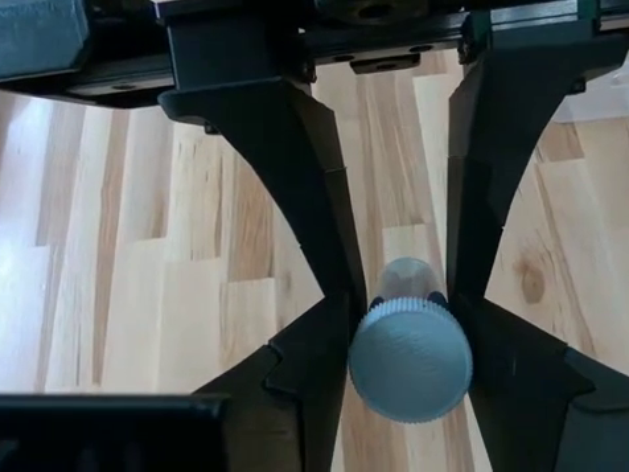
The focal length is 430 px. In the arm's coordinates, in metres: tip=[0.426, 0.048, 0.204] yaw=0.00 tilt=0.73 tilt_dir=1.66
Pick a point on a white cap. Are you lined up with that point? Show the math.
White cap: at (411, 352)
Spot straight below the gripper: (410, 312)
Offset right in the image ≈ -0.001 m
Offset up in the image ≈ -0.013 m
Image right, in the arm's axes = (cos(yaw), sin(yaw)) = (cos(0.00), sin(0.00)) = (1.000, 0.000)
Image up, in the arm's axes = (-sin(yaw), cos(yaw)) = (0.000, 1.000)
Move = offset right × image right + offset up × image up = -0.001 × (1.000, 0.000) + (-0.013) × (0.000, 1.000) = (-0.001, -0.013) m
Target = tip + move = (0.426, 0.048) + (-0.001, -0.013) = (0.425, 0.035) m
Length of the move = √((-0.001)² + (-0.013)²) = 0.013 m
Lined up (within 0.02 m)? 0.013 < 0.02, so yes
